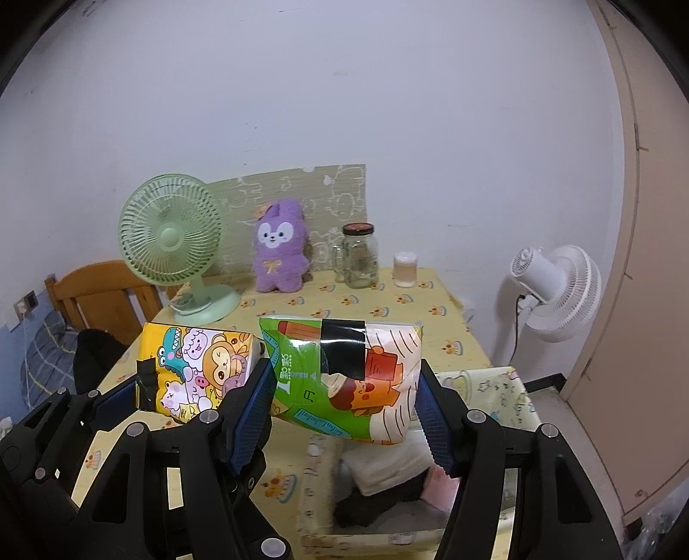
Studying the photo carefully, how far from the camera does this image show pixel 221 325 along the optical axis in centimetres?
52.1

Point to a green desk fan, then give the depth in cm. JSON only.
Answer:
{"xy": [177, 241], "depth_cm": 40.1}

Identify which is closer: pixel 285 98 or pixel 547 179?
pixel 285 98

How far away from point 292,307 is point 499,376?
1.430 feet

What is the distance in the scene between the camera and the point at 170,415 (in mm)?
103

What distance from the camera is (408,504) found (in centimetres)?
19.4

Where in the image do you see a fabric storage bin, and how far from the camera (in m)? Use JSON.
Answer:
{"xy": [495, 388], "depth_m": 0.235}

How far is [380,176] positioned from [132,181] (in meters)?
0.746

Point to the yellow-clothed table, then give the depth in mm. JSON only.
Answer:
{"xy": [388, 310], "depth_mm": 528}

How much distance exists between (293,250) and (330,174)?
8.39 inches

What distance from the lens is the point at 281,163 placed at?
596 millimetres

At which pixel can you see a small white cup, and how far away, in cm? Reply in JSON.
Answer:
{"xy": [405, 269], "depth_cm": 59.8}

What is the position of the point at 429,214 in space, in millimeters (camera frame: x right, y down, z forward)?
(231, -219, 658)

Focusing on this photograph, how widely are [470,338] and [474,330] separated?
47.3cm

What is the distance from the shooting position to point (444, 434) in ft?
0.235

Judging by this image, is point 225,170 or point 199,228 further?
point 225,170

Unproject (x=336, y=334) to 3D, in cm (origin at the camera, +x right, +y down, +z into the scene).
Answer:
(-0.2, 1.5, 10.5)

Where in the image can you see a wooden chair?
[99,293]

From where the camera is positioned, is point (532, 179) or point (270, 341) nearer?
point (270, 341)

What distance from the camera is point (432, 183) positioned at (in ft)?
2.033

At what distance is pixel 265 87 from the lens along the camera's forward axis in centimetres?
49.3

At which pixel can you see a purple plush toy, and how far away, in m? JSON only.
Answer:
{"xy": [280, 246], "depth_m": 0.594}

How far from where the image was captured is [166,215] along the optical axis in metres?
0.378
